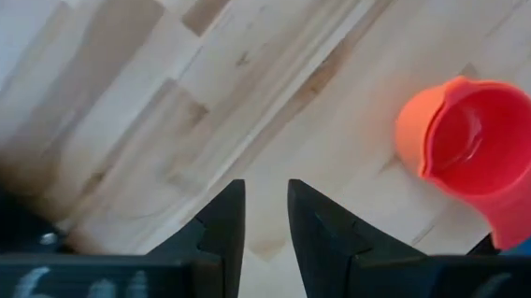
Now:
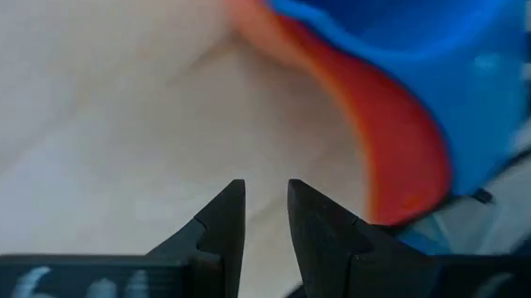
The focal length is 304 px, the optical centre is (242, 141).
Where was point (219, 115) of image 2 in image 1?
[394, 191]
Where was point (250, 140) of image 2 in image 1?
[410, 201]
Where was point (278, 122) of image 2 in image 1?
[424, 191]
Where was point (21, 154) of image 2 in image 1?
hidden
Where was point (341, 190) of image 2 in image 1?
[463, 221]
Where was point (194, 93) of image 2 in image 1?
[382, 183]
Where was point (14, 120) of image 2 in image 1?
hidden
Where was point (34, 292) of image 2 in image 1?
on the gripper
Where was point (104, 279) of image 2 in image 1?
on the gripper
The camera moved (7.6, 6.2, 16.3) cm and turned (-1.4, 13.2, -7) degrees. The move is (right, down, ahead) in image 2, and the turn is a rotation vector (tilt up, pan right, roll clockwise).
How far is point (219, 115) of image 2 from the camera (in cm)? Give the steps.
In image 1: (394, 191)
Lens distortion: small
Corrected for the turn = (394, 191) rotated by (1.4, -13.2, 7) degrees = (308, 192)
Parallax in x = 308 - 219 = 89 px
Pixels from centre = 308 - 242 = 66 px
Depth = (focal length * move right - pixels from centre * move ahead) / parallax = (304 * 7.6 - 66 * 16.3) / 89 = (2310.4 - 1075.8) / 89 = 1234.6 / 89 = 13.9 cm
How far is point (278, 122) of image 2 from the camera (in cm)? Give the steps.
In image 1: (424, 191)
Lens distortion: small
Corrected for the turn = (424, 191) rotated by (1.4, -13.2, 7) degrees = (333, 194)
Parallax in y = 194 - 122 = 72 px
Pixels from centre = 194 - 141 = 53 px
Depth = (focal length * move down - pixels from centre * move ahead) / parallax = (304 * 6.2 - 53 * 16.3) / 72 = (1884.8 - 863.9) / 72 = 1020.9 / 72 = 14.2 cm
